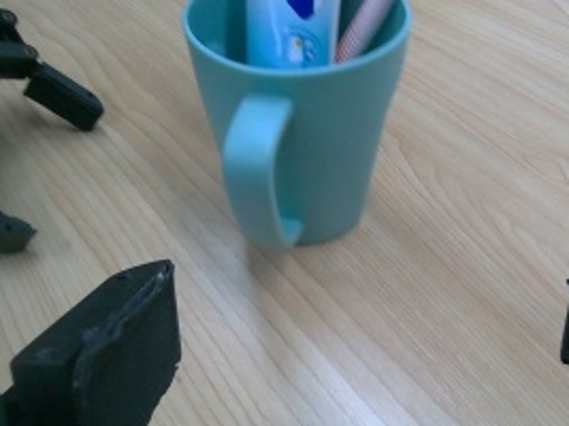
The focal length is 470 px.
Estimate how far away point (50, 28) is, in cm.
36.2
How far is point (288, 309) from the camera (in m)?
0.212
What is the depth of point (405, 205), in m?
0.251
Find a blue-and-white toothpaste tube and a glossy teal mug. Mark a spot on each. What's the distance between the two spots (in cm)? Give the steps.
Blue-and-white toothpaste tube: pixel (290, 26), depth ≈ 17.4 cm
Glossy teal mug: pixel (297, 120), depth ≈ 16.1 cm
Offset across the image ≈ 4.0 cm
Depth offset = 17.4 − 16.1 = 1.3 cm
Straight-line distance = √(offset across the image² + depth offset²) = √(4.0² + 1.3²) = 4.2 cm
